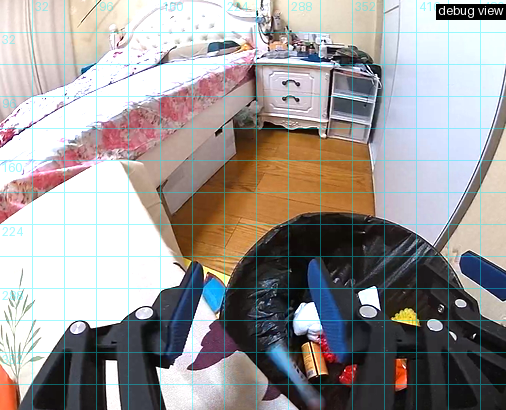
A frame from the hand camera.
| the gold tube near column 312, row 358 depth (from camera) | 9 inches. |
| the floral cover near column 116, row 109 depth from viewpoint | 25 inches. |
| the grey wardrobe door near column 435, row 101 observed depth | 18 inches. |
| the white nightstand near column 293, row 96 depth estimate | 61 inches. |
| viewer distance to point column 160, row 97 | 31 inches. |
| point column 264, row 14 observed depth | 57 inches. |
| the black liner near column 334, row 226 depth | 12 inches. |
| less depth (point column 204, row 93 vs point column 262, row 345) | Point column 262, row 345. |
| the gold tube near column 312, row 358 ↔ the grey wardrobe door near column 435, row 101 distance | 26 inches. |
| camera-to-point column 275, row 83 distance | 60 inches. |
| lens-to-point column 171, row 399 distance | 4 inches. |
